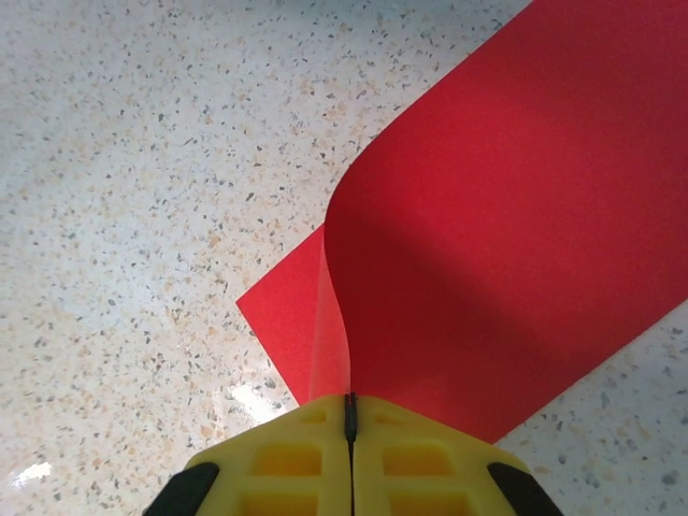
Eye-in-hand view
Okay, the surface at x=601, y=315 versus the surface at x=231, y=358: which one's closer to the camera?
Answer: surface at x=601, y=315
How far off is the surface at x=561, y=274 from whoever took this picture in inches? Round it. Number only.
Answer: 5
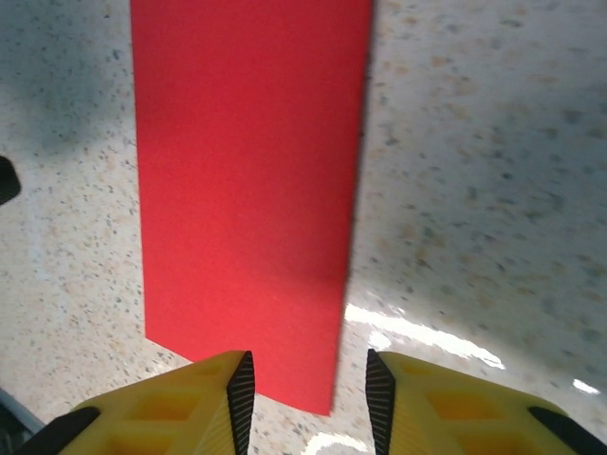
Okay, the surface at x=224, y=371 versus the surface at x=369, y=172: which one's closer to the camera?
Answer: surface at x=224, y=371
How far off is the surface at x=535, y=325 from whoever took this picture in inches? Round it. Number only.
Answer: 4
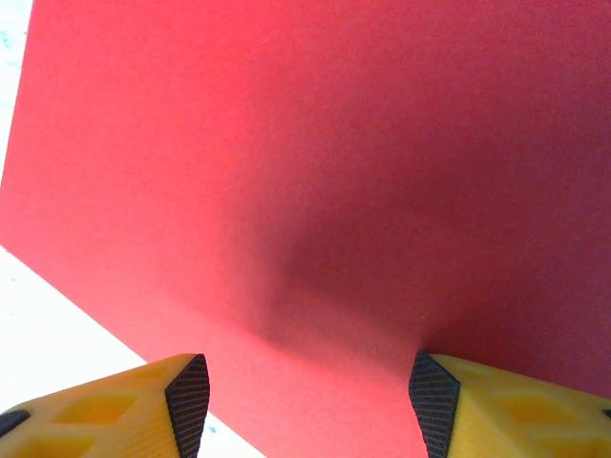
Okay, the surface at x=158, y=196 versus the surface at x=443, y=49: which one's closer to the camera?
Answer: surface at x=443, y=49
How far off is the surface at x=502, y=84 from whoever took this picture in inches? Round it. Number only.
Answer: 3
